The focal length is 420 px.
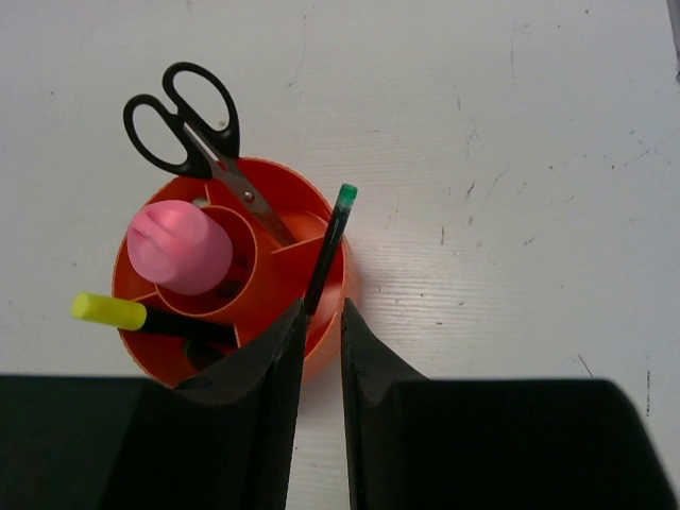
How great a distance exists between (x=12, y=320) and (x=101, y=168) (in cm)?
16.1

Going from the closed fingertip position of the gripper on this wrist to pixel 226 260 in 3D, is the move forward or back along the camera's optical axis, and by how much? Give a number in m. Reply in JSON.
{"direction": "forward", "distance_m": 0.062}

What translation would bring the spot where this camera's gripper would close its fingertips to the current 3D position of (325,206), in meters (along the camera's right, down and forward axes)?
(-0.002, -0.049, 0.099)

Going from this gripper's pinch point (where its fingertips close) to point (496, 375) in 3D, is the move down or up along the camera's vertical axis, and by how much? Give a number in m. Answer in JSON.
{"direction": "down", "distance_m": 0.065}

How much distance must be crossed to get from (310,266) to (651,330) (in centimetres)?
23.9

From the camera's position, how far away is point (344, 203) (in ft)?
0.74

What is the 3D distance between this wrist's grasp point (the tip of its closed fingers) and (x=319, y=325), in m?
0.16

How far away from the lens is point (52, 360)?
14.04 inches

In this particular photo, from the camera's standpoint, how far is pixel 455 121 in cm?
35.1

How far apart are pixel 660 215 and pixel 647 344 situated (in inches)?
3.81

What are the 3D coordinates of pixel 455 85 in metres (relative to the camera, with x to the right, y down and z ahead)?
(0.100, -0.153, 0.360)

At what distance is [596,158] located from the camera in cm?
32.2

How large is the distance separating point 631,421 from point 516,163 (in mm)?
336

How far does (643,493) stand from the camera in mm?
29

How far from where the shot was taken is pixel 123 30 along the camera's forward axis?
0.45 metres

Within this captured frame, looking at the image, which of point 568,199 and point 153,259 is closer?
point 153,259

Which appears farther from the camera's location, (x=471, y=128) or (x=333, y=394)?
(x=471, y=128)

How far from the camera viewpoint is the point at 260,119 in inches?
15.16

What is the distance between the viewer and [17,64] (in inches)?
18.09

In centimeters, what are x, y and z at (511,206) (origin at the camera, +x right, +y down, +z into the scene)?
(13.4, -4.3, 32.4)

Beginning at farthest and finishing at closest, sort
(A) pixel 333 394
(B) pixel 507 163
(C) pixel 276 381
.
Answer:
1. (B) pixel 507 163
2. (A) pixel 333 394
3. (C) pixel 276 381

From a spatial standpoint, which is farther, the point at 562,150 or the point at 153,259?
the point at 562,150

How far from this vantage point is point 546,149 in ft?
1.09

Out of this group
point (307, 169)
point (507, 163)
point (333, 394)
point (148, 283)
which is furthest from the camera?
point (307, 169)

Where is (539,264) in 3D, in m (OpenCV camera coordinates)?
(0.148, 0.002, 0.309)

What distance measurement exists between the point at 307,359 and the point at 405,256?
0.446 ft

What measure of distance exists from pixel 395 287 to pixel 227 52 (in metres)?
0.29
